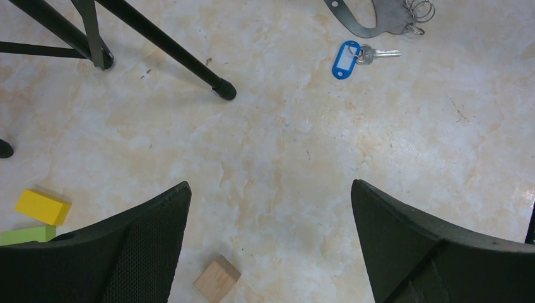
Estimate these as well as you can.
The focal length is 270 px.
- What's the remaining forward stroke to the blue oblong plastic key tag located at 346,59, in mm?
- 201 millimeters.
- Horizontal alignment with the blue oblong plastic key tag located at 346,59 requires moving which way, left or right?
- Right.
